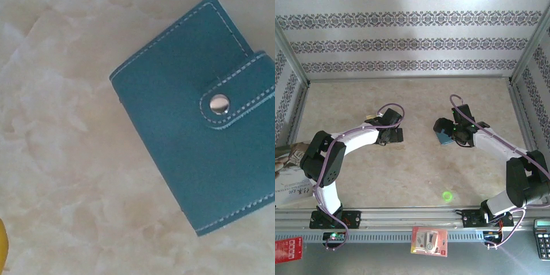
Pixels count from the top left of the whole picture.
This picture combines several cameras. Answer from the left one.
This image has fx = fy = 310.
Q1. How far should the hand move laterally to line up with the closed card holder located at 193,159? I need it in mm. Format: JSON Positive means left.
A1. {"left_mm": -19}

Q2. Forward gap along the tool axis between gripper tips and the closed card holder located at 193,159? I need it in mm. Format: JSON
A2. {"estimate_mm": 65}

